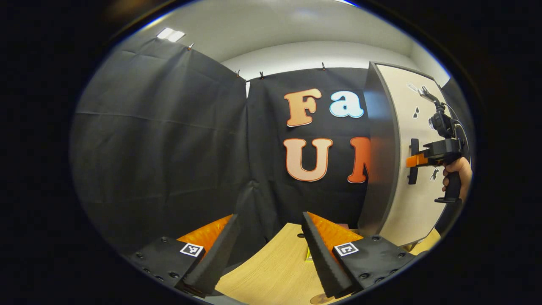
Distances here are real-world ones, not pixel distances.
Q: What distance is there between the point at x=345, y=217 and the point at x=197, y=234?
A: 88.8 centimetres
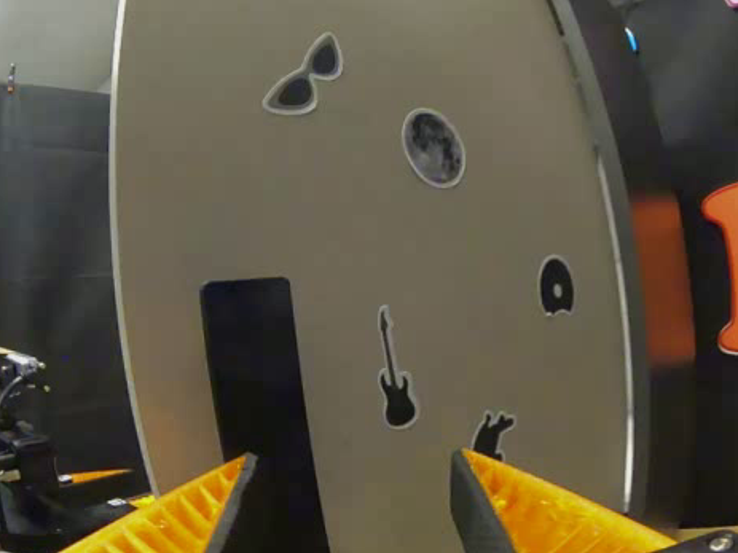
Q: What distance is there between the point at x=718, y=247 and the point at x=703, y=86?
A: 12.7 centimetres
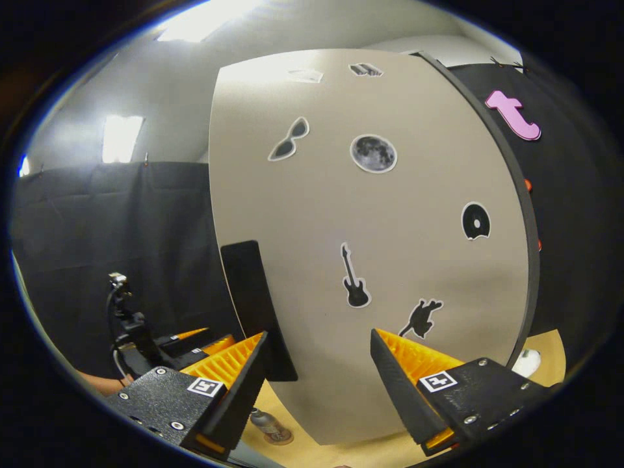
Q: What distance is there between the point at x=351, y=162 and the grey cabinet door at x=366, y=260?
A: 8.6 centimetres
